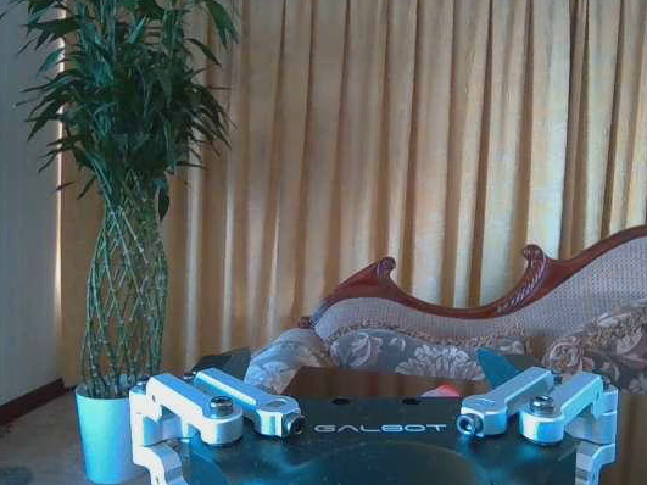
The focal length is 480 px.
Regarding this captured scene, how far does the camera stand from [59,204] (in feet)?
8.755

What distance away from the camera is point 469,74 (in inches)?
92.50

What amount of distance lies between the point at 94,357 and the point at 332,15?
1941mm

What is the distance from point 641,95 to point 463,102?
2.787 feet

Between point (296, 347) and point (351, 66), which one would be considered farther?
point (351, 66)

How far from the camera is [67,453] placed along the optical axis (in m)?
2.069

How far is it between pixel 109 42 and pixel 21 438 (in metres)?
1.777

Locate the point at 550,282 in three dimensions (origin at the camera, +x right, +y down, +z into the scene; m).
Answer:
(0.882, 0.154, 1.831)

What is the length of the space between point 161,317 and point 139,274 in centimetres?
20.1

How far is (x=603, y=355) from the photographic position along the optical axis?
1518 millimetres

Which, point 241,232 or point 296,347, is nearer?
point 296,347

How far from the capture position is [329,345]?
169.3cm

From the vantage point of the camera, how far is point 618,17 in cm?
225.3

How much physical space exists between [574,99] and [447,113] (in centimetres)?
61.1

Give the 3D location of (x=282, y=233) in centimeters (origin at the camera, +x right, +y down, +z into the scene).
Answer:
(-21.5, -4.8, 254.2)

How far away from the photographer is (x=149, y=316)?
1953 mm

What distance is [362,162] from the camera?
2456mm

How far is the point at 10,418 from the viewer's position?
7.754 ft

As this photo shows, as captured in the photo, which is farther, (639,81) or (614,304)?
(639,81)

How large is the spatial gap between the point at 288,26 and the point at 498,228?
4.883 feet

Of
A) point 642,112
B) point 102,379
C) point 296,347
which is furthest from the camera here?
point 642,112

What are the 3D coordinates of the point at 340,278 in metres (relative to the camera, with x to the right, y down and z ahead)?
(0.091, 0.186, 2.491)

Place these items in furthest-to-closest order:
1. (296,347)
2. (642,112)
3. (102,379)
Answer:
(642,112)
(102,379)
(296,347)
